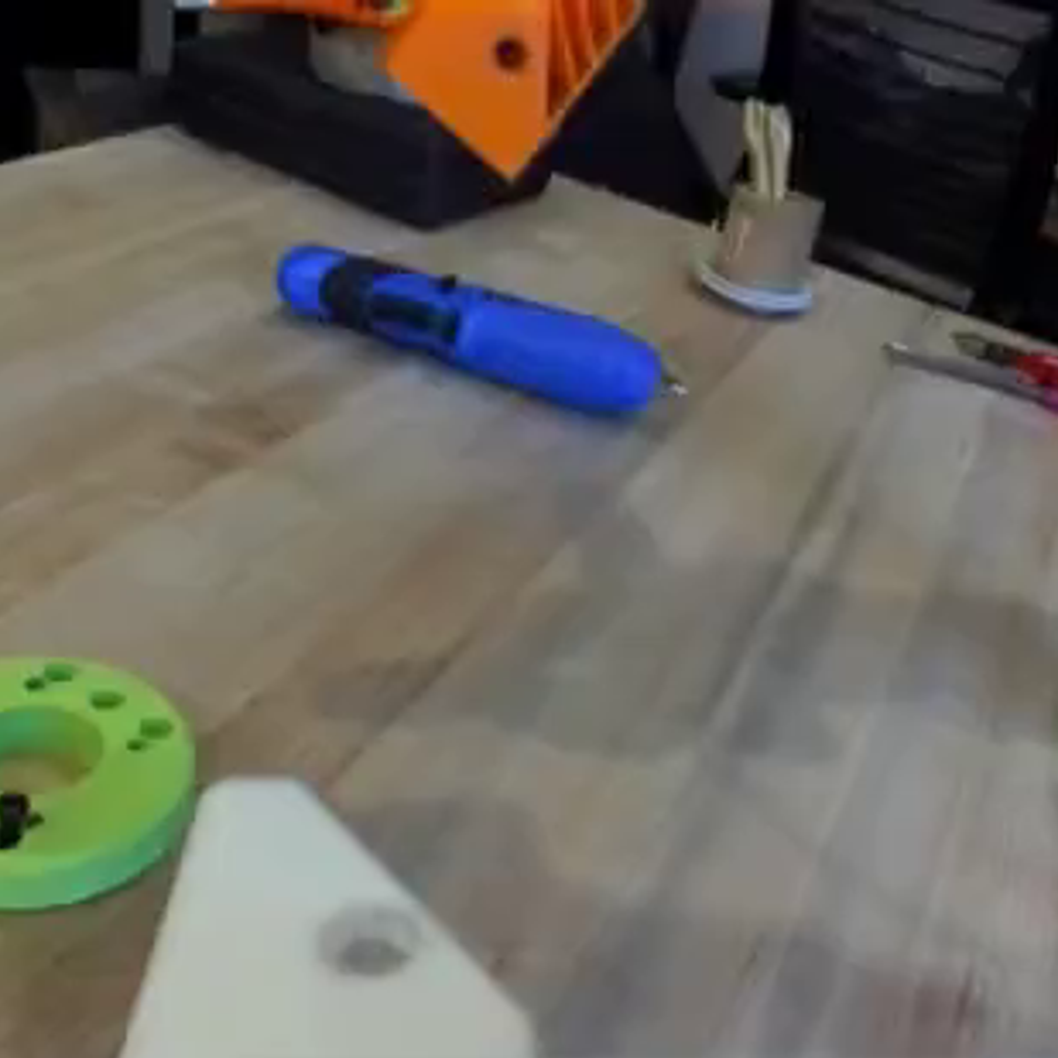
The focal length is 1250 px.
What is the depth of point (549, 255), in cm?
82.7
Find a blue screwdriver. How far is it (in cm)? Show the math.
Position in the image: (542, 347)
Endpoints: (281, 262), (661, 389)
Size in pixels = √((661 − 281)² + (389 − 262)²) = 401 px
True size ≈ 20.9 cm
Distance = focal length × true size ÷ size in pixels = 1250 × 20.9 ÷ 401 = 65.1 cm
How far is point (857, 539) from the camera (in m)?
0.595
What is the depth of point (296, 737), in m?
0.407
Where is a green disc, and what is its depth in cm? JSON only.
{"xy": [53, 731], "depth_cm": 36.8}
